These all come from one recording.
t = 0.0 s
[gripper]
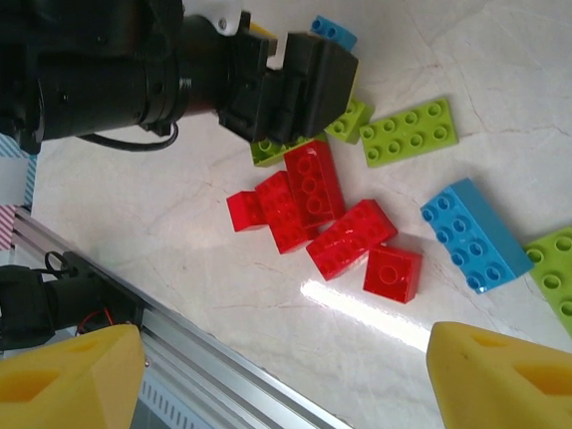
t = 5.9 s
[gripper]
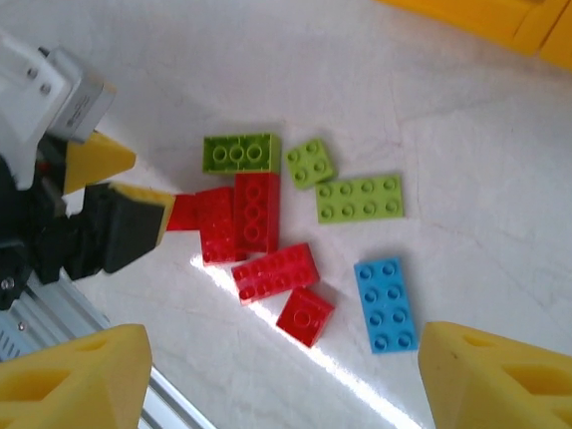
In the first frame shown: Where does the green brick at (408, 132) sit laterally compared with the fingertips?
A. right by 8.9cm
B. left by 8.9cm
A.

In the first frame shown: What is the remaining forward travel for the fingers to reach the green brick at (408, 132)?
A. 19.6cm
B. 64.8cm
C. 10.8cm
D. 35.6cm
A.

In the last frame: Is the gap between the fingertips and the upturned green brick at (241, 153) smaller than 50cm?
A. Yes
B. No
A.

